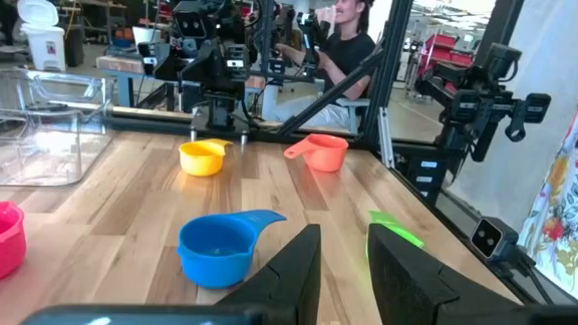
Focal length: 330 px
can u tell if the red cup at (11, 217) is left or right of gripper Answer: left
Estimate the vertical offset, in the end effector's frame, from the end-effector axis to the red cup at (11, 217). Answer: down by 7.7 cm
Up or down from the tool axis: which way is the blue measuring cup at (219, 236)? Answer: down
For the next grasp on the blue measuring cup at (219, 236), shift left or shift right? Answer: left
